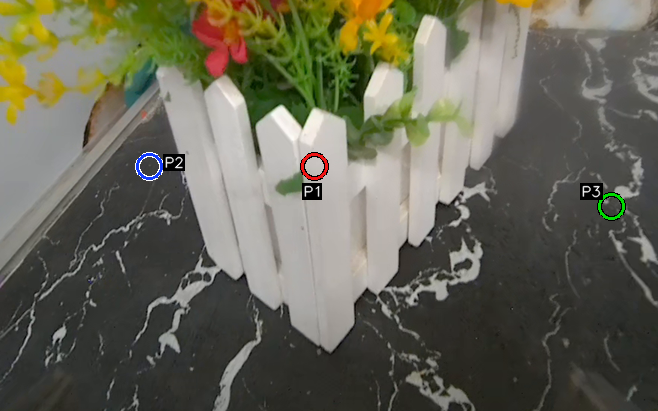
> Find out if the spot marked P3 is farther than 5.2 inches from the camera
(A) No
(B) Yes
B
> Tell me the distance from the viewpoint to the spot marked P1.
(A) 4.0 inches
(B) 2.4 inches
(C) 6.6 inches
C
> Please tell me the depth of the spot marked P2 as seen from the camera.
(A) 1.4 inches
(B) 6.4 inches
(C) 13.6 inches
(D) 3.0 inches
C
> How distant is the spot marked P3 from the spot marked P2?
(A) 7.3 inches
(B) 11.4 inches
B
